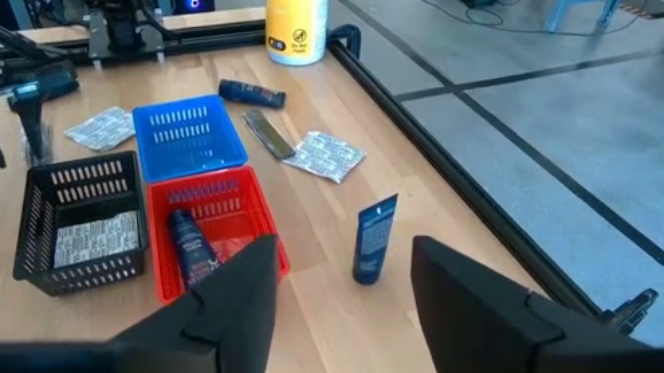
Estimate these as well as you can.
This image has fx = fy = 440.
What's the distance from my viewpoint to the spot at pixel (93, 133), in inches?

~23.1 inches

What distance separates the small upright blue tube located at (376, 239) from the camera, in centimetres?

~40.8 centimetres

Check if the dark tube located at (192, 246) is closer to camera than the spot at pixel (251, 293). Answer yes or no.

No

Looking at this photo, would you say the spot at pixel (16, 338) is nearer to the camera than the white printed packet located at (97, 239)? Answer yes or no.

Yes

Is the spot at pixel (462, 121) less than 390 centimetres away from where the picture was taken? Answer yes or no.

Yes

